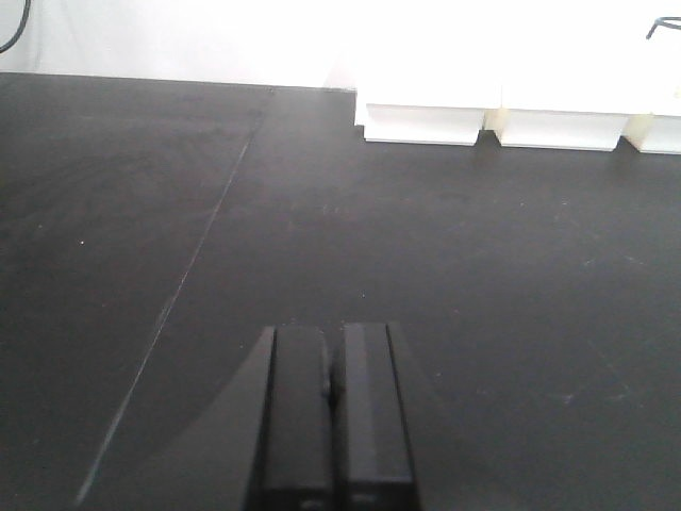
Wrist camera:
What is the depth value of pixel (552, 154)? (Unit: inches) 23.5
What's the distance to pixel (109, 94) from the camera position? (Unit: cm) 73.2
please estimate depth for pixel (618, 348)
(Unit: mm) 341
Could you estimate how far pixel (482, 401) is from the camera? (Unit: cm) 30.1
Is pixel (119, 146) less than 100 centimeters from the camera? Yes
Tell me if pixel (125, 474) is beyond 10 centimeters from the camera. Yes
